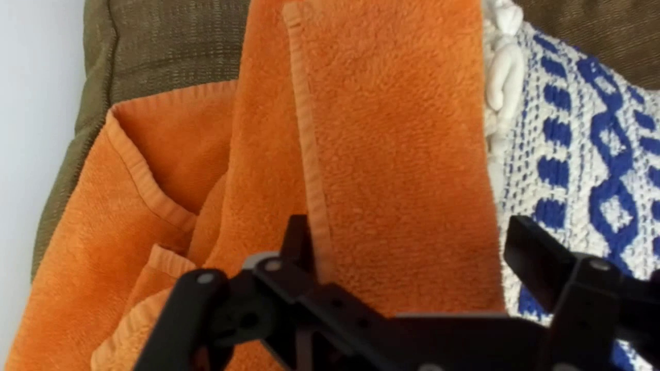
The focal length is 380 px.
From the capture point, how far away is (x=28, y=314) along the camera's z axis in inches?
9.41

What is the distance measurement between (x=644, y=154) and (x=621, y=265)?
0.250ft

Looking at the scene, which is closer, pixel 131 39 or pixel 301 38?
pixel 301 38

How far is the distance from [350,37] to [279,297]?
0.112 meters

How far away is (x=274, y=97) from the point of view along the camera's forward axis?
7.38 inches

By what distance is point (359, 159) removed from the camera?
0.145 meters

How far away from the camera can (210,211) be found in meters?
0.239

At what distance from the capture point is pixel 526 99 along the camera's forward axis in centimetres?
19.8

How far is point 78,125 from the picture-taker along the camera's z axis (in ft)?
1.202

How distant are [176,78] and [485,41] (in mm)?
240

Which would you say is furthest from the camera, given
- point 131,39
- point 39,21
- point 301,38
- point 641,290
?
point 39,21

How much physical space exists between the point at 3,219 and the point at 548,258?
0.463m

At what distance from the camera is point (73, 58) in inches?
16.74

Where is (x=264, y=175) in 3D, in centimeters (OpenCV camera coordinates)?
(-3.2, -0.5, 17.7)

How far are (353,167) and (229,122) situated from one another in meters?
0.165

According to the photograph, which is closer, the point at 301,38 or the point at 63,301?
the point at 301,38

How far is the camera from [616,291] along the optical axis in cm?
10.0

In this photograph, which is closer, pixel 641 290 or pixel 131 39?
pixel 641 290

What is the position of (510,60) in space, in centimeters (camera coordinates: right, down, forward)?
(8.8, -6.3, 18.8)

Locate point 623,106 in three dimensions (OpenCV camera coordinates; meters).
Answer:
(0.181, -0.050, 0.236)

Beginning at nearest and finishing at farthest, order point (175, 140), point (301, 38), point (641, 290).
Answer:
point (641, 290)
point (301, 38)
point (175, 140)

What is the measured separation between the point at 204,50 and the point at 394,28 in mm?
219

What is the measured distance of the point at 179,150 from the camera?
0.275 m
